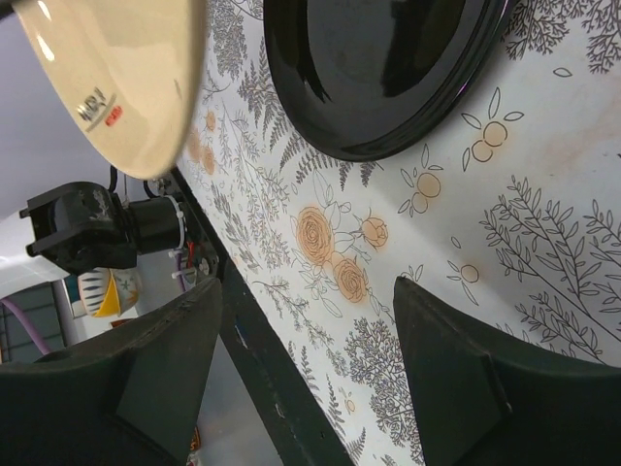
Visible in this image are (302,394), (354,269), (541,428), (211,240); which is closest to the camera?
(541,428)

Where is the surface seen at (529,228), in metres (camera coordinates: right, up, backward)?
(0.081, 0.003, -0.141)

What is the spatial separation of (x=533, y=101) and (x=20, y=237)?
16.30 inches

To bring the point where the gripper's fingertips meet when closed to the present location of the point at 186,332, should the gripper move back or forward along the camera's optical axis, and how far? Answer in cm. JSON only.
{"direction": "back", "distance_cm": 4.1}

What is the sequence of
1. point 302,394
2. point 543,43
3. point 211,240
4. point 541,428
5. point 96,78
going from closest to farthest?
point 541,428, point 543,43, point 96,78, point 302,394, point 211,240

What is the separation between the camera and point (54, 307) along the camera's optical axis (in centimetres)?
210.4

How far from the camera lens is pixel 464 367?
0.266ft

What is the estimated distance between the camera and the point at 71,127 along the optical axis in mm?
624

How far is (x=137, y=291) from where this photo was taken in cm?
78.0

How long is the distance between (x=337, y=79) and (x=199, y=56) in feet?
0.353

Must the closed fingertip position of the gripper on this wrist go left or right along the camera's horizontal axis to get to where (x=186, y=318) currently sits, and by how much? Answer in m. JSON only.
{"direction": "left", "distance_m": 0.034}

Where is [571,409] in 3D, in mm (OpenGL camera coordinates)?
(34, -23, -50)

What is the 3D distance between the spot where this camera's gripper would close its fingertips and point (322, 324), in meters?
0.124

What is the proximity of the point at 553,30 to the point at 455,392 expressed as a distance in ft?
0.388

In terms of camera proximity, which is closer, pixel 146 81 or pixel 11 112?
pixel 146 81

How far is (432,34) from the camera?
0.489 ft

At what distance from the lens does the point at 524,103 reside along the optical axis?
13.4 cm

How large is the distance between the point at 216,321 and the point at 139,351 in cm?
6.4

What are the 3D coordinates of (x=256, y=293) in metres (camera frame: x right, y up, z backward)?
(-0.049, -0.051, -0.343)

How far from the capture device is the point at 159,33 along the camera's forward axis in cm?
10.9

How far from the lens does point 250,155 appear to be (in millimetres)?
303

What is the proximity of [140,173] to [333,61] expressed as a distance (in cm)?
11.9

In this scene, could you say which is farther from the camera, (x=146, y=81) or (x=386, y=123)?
(x=386, y=123)

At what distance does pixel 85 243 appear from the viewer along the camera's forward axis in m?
0.362

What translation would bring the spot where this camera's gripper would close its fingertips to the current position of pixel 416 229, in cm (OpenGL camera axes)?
(5.2, 2.3, -3.4)

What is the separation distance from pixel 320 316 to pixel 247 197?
0.120m

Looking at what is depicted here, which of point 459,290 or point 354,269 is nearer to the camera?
point 459,290
